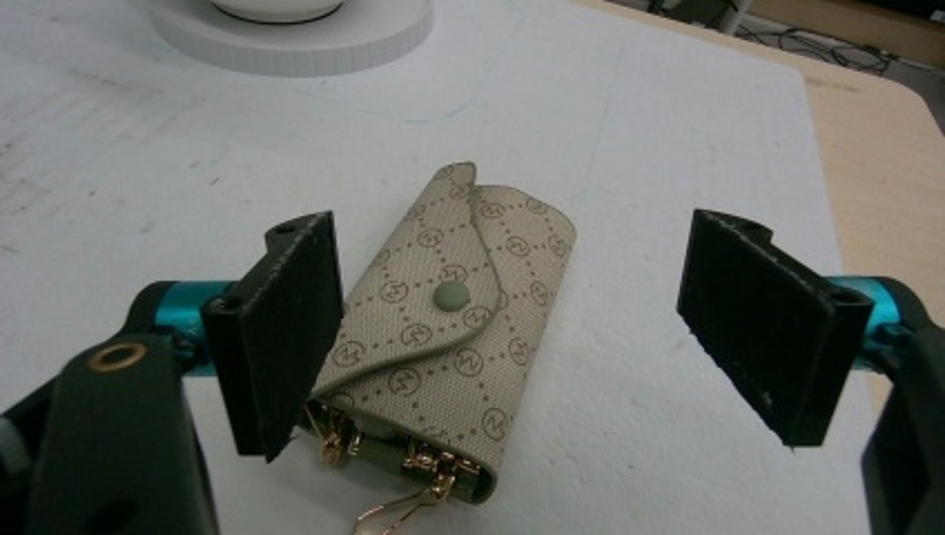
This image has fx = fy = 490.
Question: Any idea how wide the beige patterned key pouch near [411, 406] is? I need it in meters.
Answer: 0.058 meters

